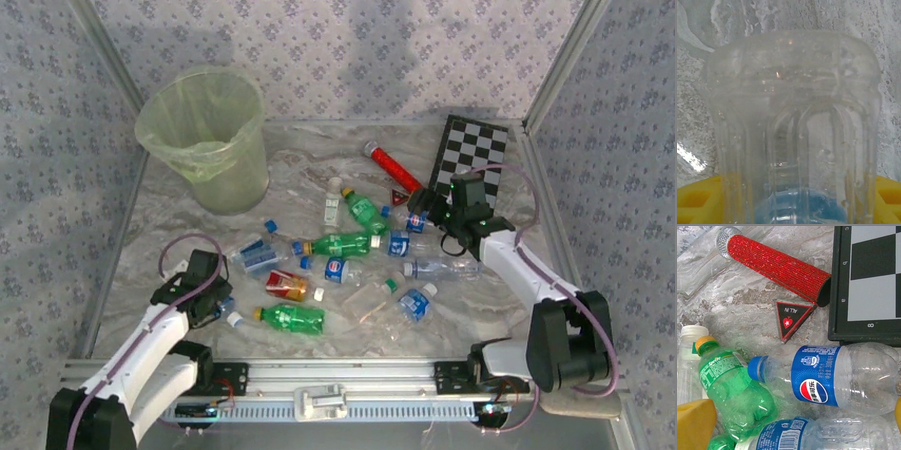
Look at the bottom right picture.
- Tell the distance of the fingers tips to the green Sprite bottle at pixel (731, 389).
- 14.1 centimeters
